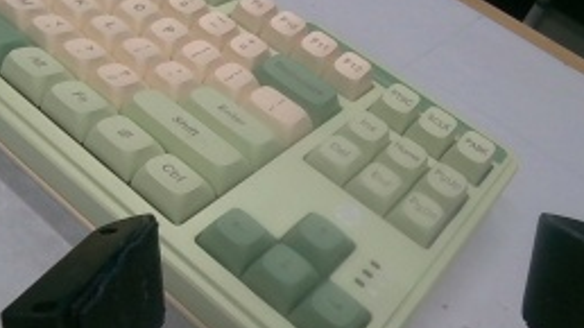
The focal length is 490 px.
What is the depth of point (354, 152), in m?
0.189
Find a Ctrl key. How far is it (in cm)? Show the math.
Pixel: (166, 182)
Edge pixels: (147, 162), (196, 212)
Size in pixels = √((196 − 147)² + (212 − 162)²) = 70 px
Real size ≈ 2.3 cm
Distance = focal length × real size / size in pixels = 490 × 2.3 / 70 = 16.1 cm
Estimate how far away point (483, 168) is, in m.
0.202
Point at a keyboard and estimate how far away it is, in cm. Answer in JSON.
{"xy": [193, 109], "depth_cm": 18.6}
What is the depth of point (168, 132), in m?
0.172
